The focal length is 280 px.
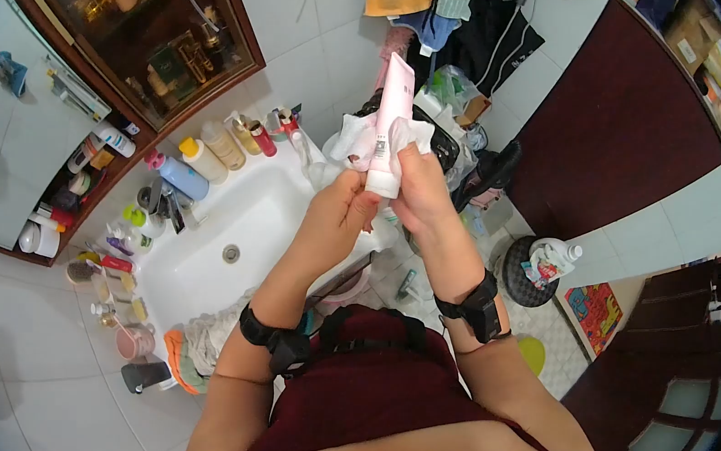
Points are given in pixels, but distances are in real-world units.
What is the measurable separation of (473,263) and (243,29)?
51.4 centimetres

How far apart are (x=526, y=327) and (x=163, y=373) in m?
1.633

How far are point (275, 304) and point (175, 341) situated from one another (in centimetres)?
59.0

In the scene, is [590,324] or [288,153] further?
[590,324]

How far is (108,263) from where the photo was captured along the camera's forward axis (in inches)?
23.04

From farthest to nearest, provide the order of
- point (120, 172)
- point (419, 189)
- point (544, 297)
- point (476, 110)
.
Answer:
point (544, 297) → point (476, 110) → point (120, 172) → point (419, 189)

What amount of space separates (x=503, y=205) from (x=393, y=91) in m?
1.163

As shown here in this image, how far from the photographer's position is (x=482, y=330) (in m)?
0.283

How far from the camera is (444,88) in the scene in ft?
2.643

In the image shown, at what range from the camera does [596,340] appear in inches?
43.79

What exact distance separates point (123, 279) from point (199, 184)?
16.05 inches

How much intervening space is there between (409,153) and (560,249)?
0.975 m

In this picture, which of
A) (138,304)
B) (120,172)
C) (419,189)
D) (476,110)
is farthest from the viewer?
(476,110)

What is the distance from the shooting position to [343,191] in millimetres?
274

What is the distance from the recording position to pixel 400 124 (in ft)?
0.777

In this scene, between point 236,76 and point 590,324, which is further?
point 590,324

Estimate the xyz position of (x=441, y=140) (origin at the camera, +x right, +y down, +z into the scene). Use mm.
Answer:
(209, -216, 679)

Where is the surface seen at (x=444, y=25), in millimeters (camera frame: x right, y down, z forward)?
(210, -483, 536)

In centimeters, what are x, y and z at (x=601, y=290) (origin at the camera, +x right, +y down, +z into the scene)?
(147.1, 40.2, 120.2)

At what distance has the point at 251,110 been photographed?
2.350 ft

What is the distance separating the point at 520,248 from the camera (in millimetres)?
1111

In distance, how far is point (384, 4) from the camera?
51.5cm

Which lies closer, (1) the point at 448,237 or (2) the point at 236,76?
(1) the point at 448,237
